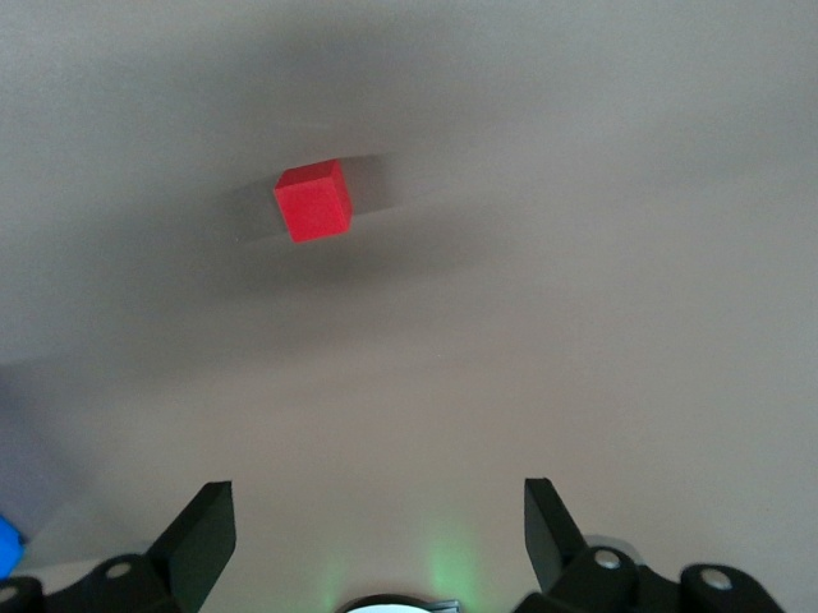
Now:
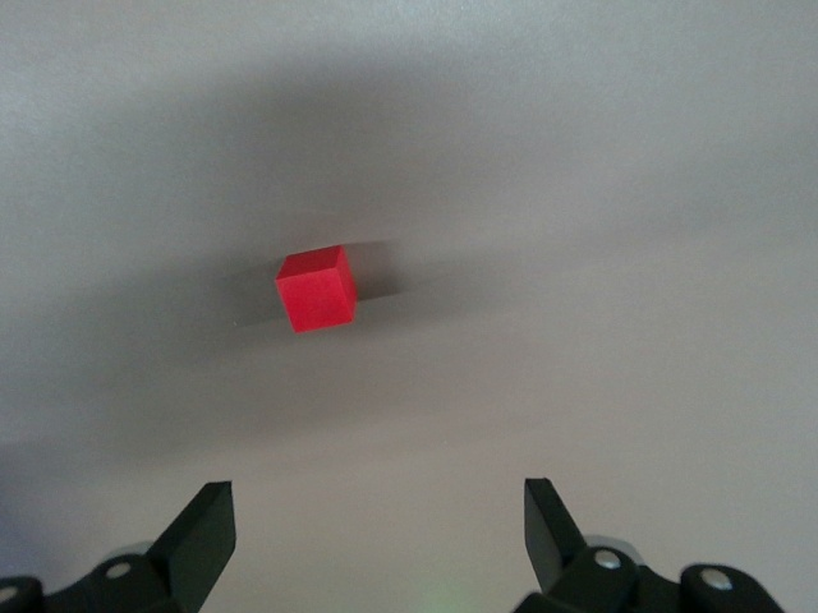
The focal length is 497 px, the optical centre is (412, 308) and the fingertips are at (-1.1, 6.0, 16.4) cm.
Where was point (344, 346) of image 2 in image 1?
[342, 261]
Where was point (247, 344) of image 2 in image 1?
[248, 259]
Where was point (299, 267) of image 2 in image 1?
[296, 178]
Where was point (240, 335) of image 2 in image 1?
[242, 251]
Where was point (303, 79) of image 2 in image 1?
out of view
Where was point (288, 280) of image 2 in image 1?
[285, 189]
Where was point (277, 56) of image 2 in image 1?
out of view
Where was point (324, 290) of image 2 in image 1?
[321, 199]
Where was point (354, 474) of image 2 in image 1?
[355, 395]
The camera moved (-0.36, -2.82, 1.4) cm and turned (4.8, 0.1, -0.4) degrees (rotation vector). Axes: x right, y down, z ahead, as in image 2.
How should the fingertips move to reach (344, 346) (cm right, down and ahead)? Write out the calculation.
Same point in image 1: (342, 261)
Lens distortion: small
Without the rotation = (342, 261) rotated by (-4.8, -0.1, 0.4) degrees = (342, 302)
Disparity in y = 302 − 346 = -44 px
Pixels from centre = 302 − 308 = -6 px
Depth = (focal length × move down − pixels from centre × move ahead) ÷ disparity = (497 × (-2.82) − (-6) × 1.4) ÷ (-44) = (-1401.54 − (-8.4)) ÷ (-44) = -1393.14 ÷ (-44) = 31.7 cm
Right of the camera = (x − centre x) × depth ÷ focal length = (344 − 412) × 31.7 ÷ 497 = -4.3 cm
Down from the camera = (y − centre y) × depth ÷ focal length = (346 − 308) × 31.7 ÷ 497 = 2.4 cm
From the fingertips = (right, down, depth) − fingertips = (-4.3, 2.4, 31.7) − (-1.1, 6.0, 16.4) = (-3.2, -3.6, 15.3) cm
Between the fingers? no
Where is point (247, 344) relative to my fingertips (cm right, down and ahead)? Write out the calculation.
Same point in image 1: (248, 259)
Lens distortion: small
Without the rotation = (248, 259) rotated by (-4.8, -0.1, 0.4) degrees = (248, 300)
Disparity in y = 300 − 344 = -44 px
Pixels from centre = 300 − 308 = -8 px
Depth = (focal length × move down − pixels from centre × move ahead) ÷ disparity = (497 × (-2.82) − (-8) × 1.4) ÷ (-44) = (-1401.54 − (-11.2)) ÷ (-44) = -1390.34 ÷ (-44) = 31.6 cm
Right of the camera = (x − centre x) × depth ÷ focal length = (247 − 412) × 31.6 ÷ 497 = -10.5 cm
Down from the camera = (y − centre y) × depth ÷ focal length = (344 − 308) × 31.6 ÷ 497 = 2.3 cm
From the fingertips = (right, down, depth) − fingertips = (-10.5, 2.3, 31.6) − (-1.1, 6.0, 16.4) = (-9.4, -3.7, 15.2) cm
Between the fingers? no
